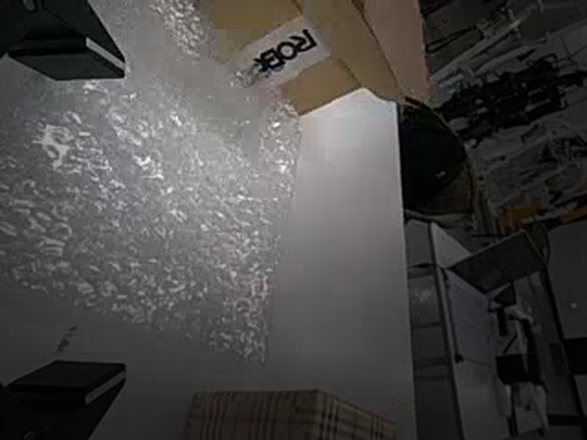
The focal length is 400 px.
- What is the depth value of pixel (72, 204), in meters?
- The depth at pixel (72, 204) is 0.240 metres.
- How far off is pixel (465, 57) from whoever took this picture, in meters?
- Measured from the camera, pixel (465, 57) is 3.313 metres away.
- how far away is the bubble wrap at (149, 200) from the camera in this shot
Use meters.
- The estimated depth of the bubble wrap at (149, 200) from the camera is 0.281 metres.
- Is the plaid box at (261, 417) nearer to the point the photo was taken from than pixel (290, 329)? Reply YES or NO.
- YES
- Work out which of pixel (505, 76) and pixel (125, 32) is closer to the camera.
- Checking pixel (505, 76) against pixel (125, 32), the one with less depth is pixel (125, 32).
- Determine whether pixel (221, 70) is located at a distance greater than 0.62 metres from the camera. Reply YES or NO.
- NO
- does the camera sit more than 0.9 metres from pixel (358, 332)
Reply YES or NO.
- NO
